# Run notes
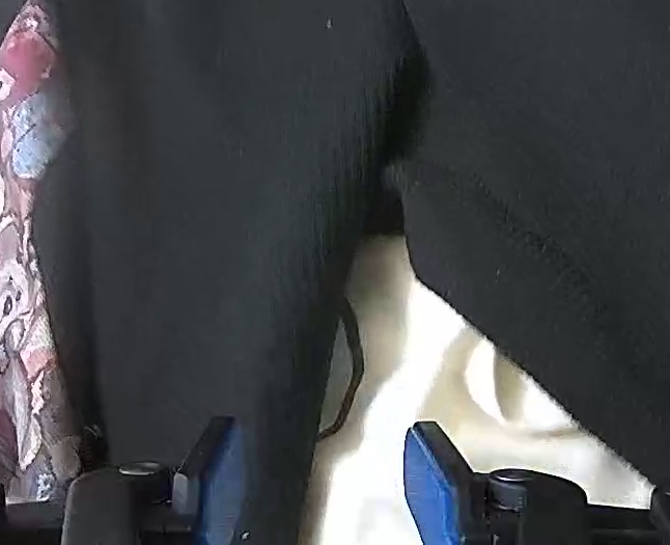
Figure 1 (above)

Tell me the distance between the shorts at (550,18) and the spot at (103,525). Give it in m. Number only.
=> 0.182
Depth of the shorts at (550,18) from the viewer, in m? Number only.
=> 0.207
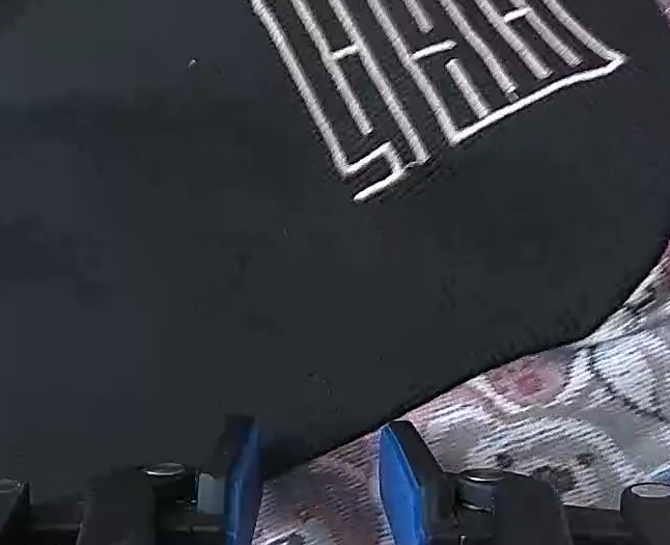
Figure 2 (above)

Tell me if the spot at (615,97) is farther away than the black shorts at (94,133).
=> No
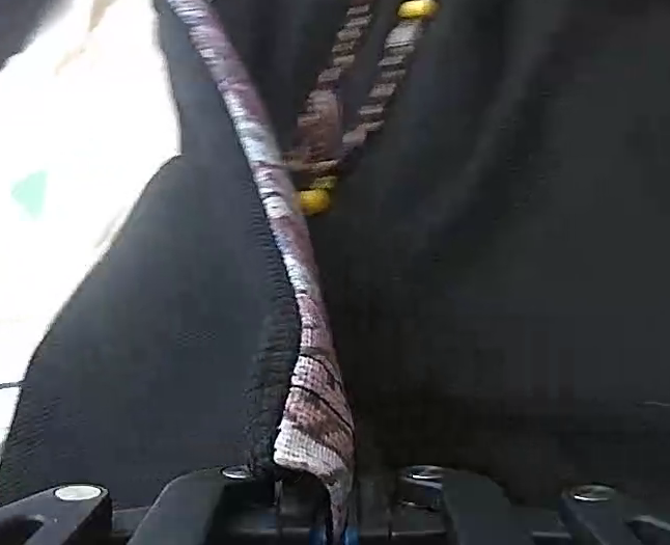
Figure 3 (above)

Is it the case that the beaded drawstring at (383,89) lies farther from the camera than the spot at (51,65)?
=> No
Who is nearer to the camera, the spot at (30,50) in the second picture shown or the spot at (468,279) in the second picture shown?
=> spot at (468,279) in the second picture shown
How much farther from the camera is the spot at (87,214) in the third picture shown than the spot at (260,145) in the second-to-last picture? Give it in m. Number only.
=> 0.218
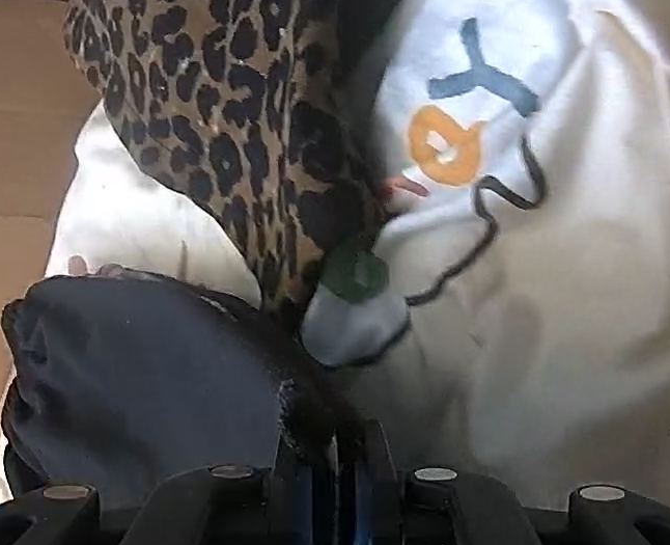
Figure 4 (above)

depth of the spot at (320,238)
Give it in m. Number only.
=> 0.276
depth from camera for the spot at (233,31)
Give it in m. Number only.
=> 0.314
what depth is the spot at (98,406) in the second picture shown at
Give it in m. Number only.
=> 0.191
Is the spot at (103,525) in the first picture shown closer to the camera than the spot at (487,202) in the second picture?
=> Yes
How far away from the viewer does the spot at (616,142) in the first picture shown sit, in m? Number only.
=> 0.189
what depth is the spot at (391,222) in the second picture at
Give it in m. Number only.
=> 0.196
